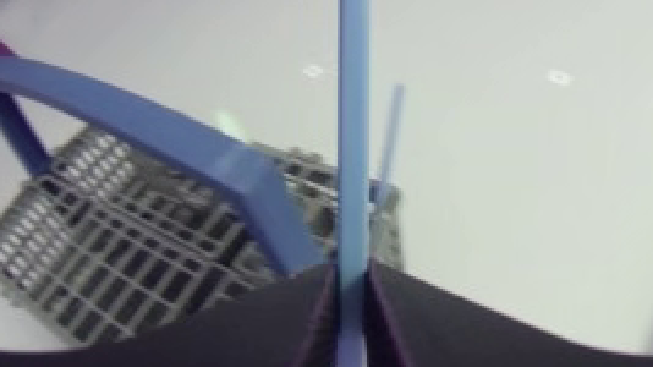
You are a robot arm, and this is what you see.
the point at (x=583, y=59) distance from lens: 478 mm
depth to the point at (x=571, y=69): 471 mm
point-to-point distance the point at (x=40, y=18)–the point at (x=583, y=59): 781 mm
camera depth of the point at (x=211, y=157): 169 mm
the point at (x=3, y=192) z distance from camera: 512 mm
